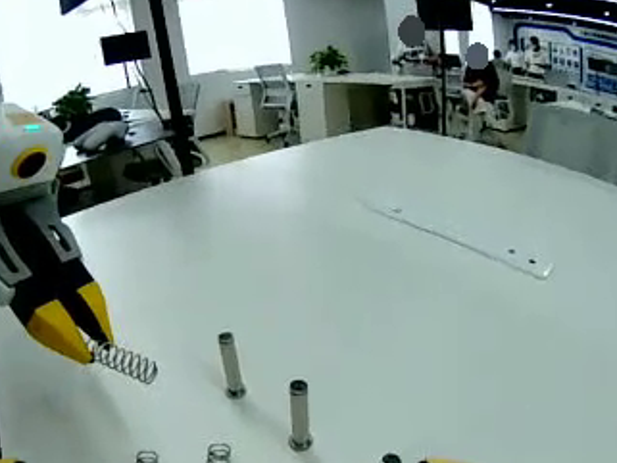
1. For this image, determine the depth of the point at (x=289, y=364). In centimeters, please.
Maybe 33.6 cm.
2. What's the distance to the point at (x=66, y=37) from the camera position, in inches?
138.9 in, roughly.
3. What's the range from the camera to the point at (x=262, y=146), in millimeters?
Maybe 4464 mm.
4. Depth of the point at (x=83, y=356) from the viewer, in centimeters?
Approximately 21.8 cm.
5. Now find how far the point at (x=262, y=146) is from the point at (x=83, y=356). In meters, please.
I'd say 4.383 m.
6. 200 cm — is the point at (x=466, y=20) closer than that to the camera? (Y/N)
N
